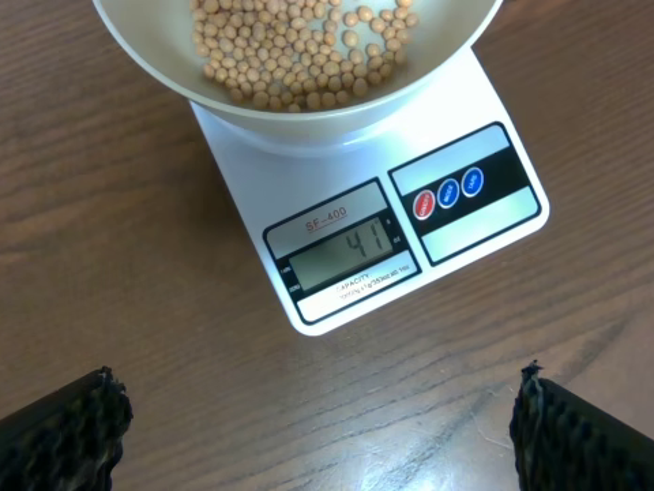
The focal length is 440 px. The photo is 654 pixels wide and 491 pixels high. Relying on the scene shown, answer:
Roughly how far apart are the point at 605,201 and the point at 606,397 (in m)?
0.108

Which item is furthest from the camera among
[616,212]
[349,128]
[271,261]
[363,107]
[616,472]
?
[616,212]

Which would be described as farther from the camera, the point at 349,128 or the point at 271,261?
the point at 271,261

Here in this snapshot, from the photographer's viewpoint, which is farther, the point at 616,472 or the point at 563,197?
the point at 563,197

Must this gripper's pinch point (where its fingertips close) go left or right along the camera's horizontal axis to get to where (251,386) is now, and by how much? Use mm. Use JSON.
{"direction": "left", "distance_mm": 40}

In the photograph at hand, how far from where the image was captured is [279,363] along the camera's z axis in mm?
243

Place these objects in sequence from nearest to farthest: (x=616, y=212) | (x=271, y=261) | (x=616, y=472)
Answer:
(x=616, y=472)
(x=271, y=261)
(x=616, y=212)

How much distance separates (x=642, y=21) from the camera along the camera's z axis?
0.875 ft

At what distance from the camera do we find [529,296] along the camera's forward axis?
0.804ft

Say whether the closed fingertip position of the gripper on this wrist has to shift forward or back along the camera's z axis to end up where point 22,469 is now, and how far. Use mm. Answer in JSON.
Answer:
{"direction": "back", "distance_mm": 26}

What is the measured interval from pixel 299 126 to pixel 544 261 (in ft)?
0.539

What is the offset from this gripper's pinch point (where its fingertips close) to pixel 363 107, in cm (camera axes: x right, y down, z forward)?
(1.4, -8.1, 5.7)

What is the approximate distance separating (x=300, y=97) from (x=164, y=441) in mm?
195

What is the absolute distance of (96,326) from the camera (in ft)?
0.807

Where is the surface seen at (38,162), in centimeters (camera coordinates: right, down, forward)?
(-17.1, -4.9, 25.9)

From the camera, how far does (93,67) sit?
0.267 meters

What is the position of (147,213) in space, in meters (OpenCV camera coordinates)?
(-0.103, -0.018, 0.254)

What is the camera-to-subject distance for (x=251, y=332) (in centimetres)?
24.5

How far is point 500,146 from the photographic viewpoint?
236mm

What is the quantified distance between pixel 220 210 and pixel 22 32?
172mm

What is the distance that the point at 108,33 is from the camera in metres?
0.270

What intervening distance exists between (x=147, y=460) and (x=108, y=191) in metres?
0.152

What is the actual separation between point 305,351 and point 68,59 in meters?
0.228

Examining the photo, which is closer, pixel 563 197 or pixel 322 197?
pixel 322 197

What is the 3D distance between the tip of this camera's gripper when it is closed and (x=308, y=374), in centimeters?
15.1

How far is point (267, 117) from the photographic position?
5.96 inches

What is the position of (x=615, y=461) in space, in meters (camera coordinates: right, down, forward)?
(0.046, 0.034, 0.070)
